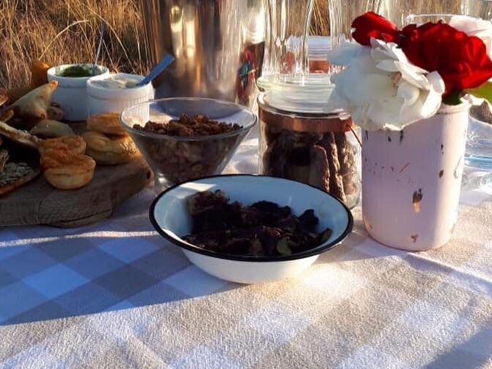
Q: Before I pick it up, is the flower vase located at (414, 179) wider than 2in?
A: Yes
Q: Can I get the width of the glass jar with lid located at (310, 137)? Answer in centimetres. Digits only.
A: 10.5
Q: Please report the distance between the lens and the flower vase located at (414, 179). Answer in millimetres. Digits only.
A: 908
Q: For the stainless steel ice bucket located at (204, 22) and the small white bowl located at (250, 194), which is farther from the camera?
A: stainless steel ice bucket
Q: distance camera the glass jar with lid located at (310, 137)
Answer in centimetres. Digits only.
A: 97.3
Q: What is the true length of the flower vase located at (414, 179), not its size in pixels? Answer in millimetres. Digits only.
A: 139
